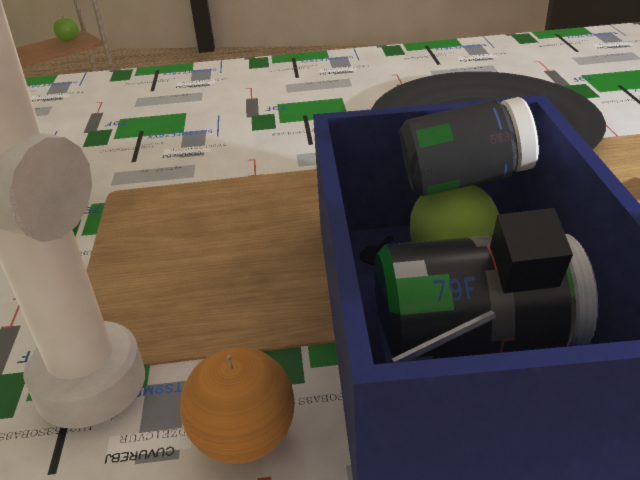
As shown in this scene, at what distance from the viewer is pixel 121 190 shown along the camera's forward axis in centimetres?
69.9

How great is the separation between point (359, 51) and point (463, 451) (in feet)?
2.543

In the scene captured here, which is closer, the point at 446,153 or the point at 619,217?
the point at 619,217

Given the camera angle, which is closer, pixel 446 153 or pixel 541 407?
pixel 541 407

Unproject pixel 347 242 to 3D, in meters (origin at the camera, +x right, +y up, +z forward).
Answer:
(0.017, -0.002, 0.399)

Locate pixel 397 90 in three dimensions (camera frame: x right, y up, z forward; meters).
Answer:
(0.100, 0.193, 0.835)

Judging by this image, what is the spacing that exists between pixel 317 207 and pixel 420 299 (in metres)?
0.258

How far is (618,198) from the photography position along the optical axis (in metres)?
0.422

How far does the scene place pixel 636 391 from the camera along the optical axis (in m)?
0.326

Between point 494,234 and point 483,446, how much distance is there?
137 mm

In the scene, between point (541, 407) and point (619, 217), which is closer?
point (541, 407)

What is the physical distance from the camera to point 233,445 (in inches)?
15.05

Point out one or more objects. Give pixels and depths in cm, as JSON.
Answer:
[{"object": "jar", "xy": [471, 289], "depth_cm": 41.4}, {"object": "cube", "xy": [530, 250], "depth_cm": 38.6}]

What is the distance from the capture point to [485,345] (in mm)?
421

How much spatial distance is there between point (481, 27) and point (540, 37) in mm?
2726

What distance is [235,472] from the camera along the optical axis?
1.354ft

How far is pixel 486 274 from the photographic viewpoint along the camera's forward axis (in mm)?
418

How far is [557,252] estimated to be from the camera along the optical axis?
38.3 cm
